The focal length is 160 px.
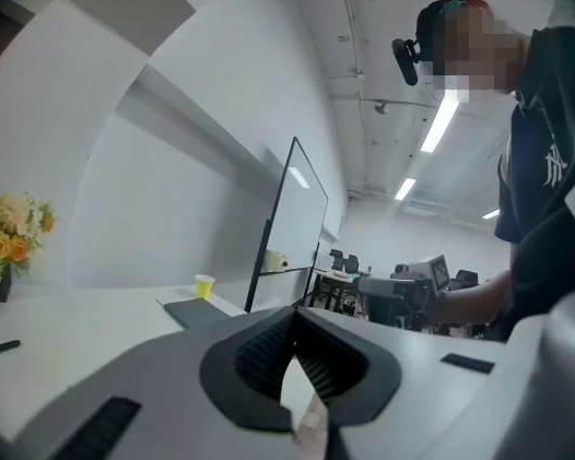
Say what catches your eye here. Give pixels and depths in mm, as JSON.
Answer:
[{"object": "board", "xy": [296, 215], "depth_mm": 1239}]

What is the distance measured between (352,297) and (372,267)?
1.505 m

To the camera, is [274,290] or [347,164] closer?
[274,290]

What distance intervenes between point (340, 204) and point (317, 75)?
115.21 inches

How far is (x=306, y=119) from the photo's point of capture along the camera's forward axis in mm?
1439

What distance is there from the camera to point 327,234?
11.617 feet

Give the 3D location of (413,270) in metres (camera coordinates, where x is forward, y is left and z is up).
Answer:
(0.264, -0.241, -0.079)

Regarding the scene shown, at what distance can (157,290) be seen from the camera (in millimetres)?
488

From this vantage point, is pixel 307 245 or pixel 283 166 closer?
pixel 283 166

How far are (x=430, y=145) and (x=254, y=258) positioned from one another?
2.765m

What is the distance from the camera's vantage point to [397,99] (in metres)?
1.604

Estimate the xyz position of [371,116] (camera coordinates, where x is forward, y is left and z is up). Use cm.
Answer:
(216.5, -133.9, 184.5)

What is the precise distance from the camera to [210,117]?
595mm

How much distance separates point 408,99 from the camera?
5.013 ft

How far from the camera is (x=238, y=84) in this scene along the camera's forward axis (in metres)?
0.655

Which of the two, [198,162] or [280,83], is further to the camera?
[280,83]

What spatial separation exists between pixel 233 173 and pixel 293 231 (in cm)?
58.7

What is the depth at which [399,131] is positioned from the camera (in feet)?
7.408
